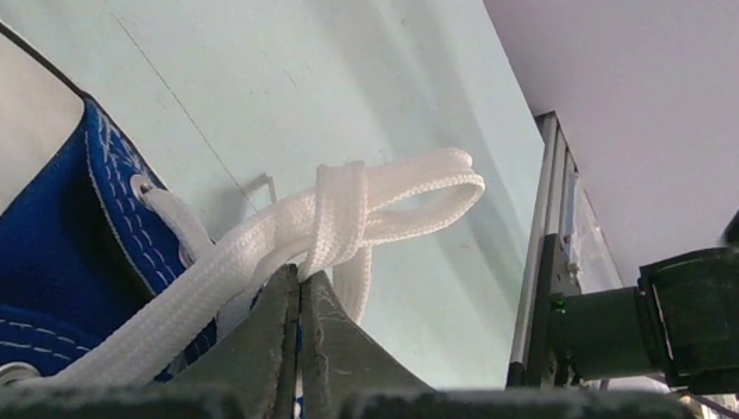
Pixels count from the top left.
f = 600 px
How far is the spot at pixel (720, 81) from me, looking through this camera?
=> Around 62.9 cm.
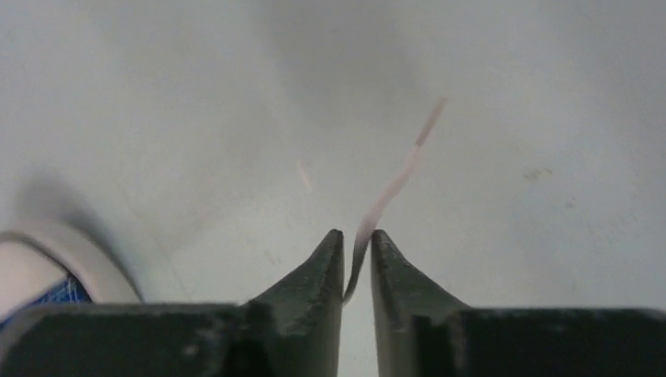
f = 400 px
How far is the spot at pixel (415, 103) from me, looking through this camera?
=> Around 20.7 cm.
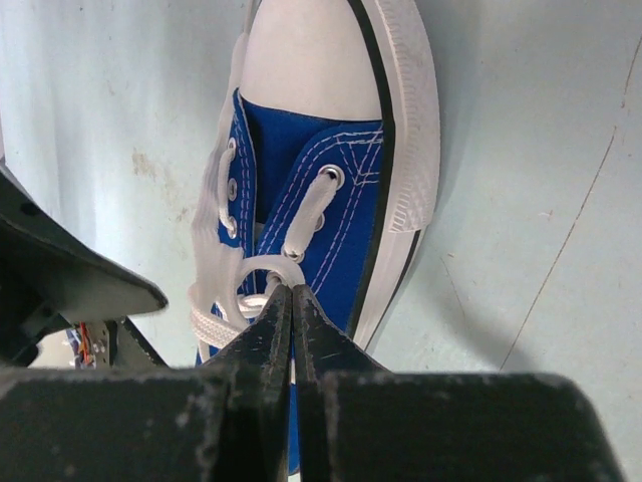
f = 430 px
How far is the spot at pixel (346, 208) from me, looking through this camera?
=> Around 15.6 cm.
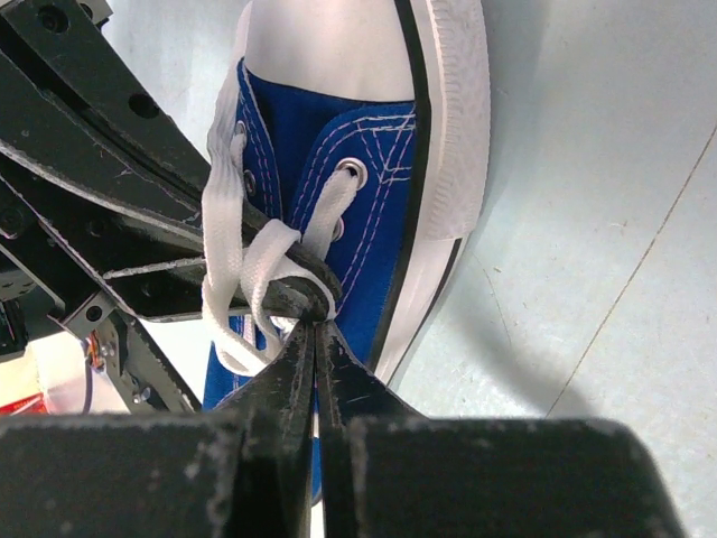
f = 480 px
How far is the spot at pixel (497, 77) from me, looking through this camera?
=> Around 14.2 cm.
